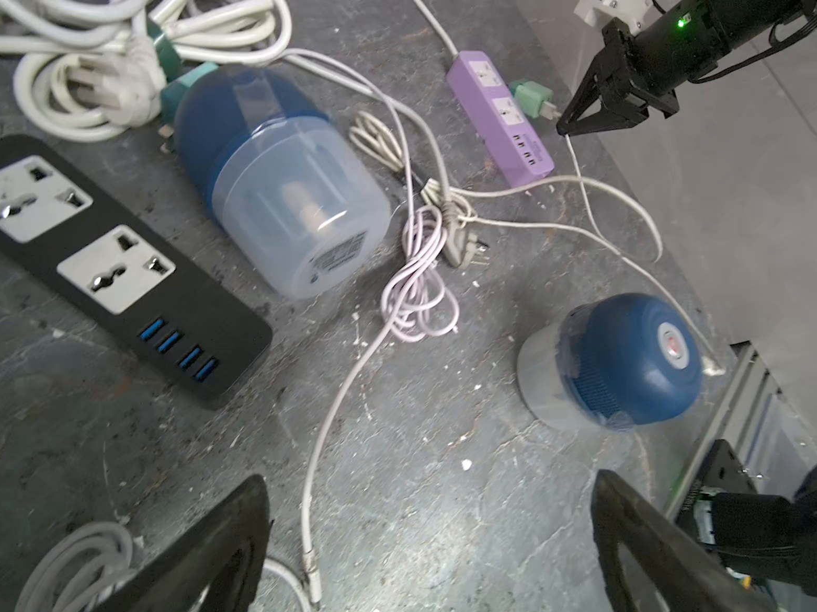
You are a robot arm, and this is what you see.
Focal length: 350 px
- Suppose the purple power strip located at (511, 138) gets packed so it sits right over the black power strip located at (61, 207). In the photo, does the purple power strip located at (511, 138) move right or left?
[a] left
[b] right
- [a]
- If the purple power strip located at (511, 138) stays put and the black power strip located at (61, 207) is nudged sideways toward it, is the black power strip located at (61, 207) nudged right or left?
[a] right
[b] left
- [a]
